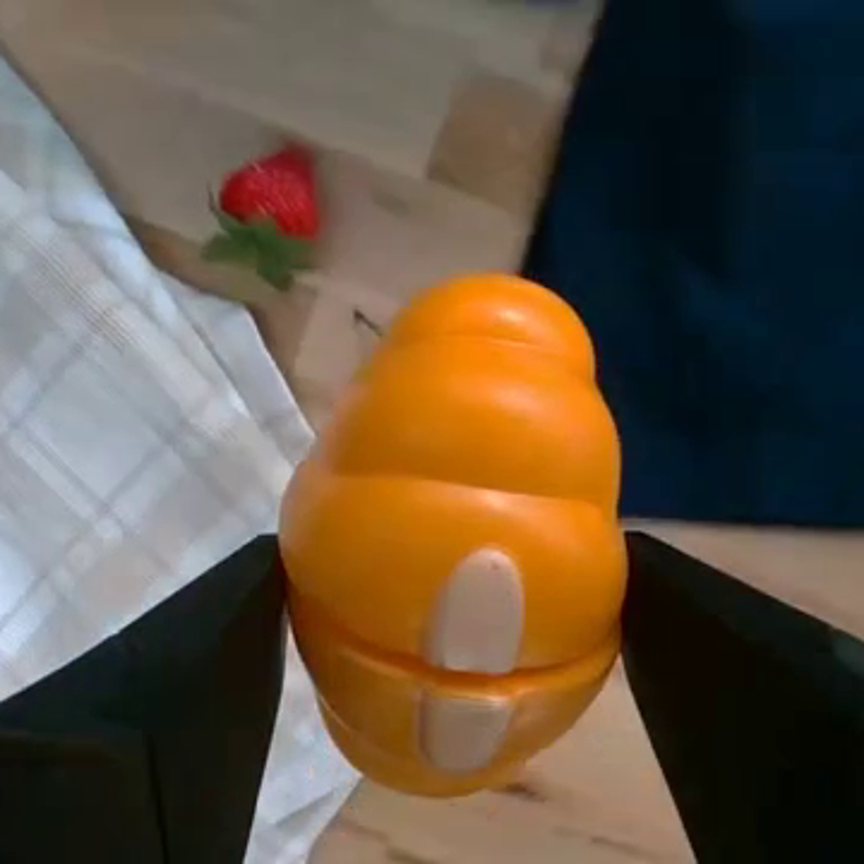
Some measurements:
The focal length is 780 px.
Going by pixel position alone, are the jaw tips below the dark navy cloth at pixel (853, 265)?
yes
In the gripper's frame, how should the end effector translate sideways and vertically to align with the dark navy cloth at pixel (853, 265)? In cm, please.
12.7 centimetres right, 2.1 centimetres up
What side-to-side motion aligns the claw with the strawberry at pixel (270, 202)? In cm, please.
4.5 centimetres left
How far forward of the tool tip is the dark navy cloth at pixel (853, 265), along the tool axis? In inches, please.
roughly 5.4 inches
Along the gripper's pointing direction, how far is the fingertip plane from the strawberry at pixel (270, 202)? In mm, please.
roughly 142 millimetres
